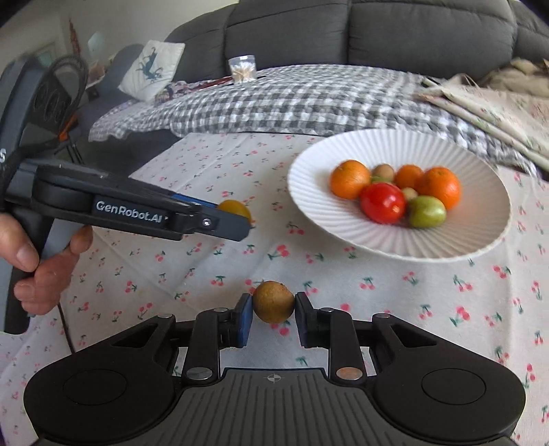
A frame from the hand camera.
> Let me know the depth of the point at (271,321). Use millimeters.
130 mm
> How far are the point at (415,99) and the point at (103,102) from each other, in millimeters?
1619 mm
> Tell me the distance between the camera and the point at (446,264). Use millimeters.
172 mm
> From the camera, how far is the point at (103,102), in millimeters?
1132 mm
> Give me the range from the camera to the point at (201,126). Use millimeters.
510 mm
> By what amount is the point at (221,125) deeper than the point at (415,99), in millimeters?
146 mm
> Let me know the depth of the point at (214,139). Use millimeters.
467 mm
